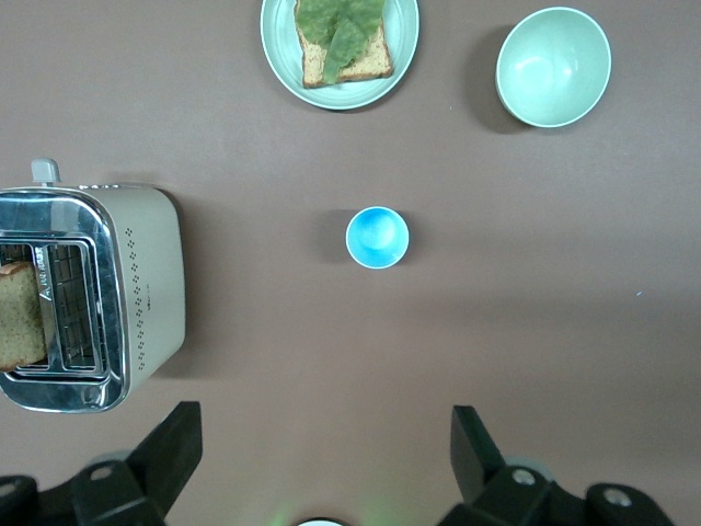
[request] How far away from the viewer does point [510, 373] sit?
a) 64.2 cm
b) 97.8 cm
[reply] a
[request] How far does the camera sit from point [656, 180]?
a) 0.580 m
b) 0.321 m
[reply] a
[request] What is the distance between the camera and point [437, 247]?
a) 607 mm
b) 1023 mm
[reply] a
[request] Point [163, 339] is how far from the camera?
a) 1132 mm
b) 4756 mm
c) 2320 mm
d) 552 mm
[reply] d
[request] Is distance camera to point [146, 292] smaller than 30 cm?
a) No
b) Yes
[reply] a
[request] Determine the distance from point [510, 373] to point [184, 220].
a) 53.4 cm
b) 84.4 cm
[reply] a
